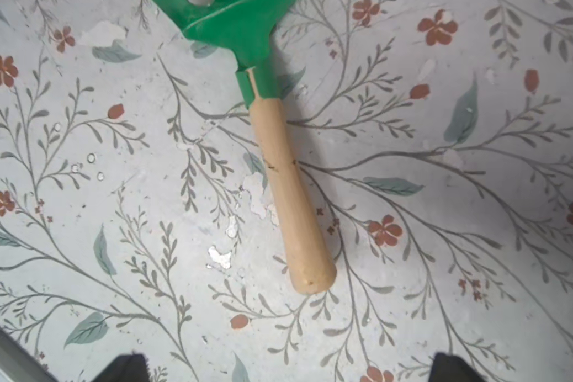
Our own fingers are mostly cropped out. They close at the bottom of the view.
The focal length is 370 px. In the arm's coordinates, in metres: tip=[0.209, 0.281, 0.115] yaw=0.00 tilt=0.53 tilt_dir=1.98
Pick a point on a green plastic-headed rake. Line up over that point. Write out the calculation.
Green plastic-headed rake: at (234, 24)
Where the gripper would land: (326, 292)
Error right in the picture ≈ -0.050 m
Error up in the picture ≈ 0.122 m
Picture right, in the arm's axes = (cos(yaw), sin(yaw)) = (cos(0.00), sin(0.00)) = (1.000, 0.000)
Picture up, in the arm's axes = (-sin(yaw), cos(yaw)) = (0.000, 1.000)
Move = error right × picture right + error up × picture up = -0.050 × (1.000, 0.000) + 0.122 × (0.000, 1.000) = (-0.050, 0.122) m
Goal = tip + move = (0.209, 0.281) + (-0.050, 0.122) = (0.159, 0.403) m
Length of the move = √((-0.050)² + 0.122²) = 0.132 m
Lined up before the move (within 0.02 m)? 0.132 ≥ 0.02, so no
